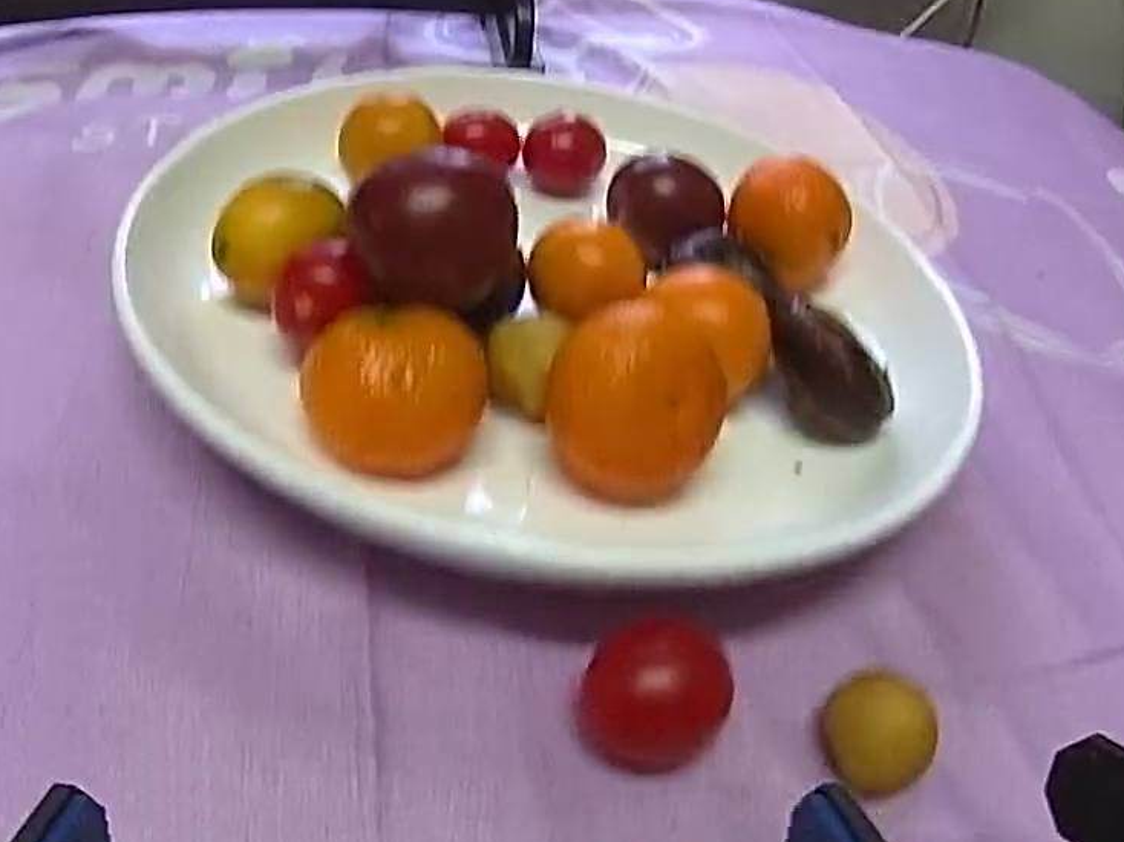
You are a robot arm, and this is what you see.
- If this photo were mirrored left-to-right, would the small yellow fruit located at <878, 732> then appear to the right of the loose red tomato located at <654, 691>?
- no
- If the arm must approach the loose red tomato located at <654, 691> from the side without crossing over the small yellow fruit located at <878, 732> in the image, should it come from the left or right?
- left
